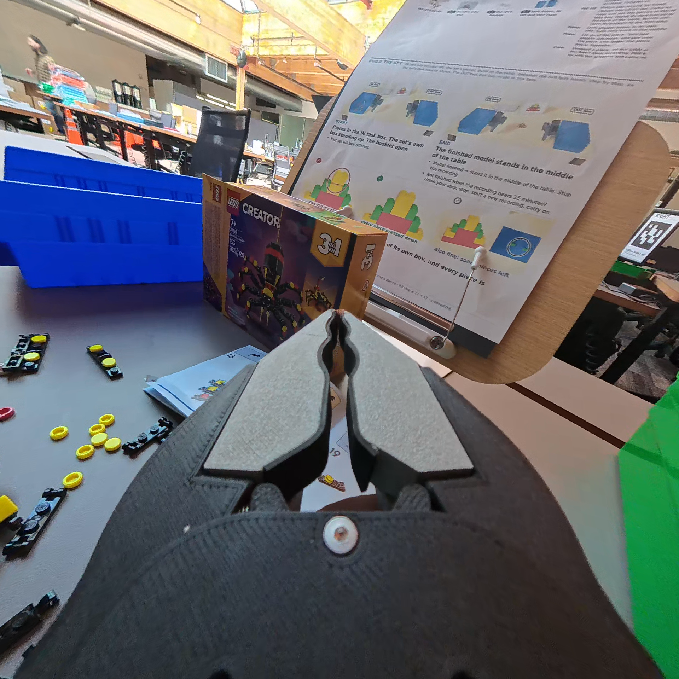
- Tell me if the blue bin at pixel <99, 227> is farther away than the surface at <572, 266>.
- yes
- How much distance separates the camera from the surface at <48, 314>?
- 26cm or so.
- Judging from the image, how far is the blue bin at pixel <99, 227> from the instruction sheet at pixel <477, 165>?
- About 38cm apart.
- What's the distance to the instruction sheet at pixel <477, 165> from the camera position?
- 26cm from the camera.
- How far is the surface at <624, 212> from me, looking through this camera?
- Somewhere near 21cm.
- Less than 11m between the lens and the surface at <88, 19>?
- yes
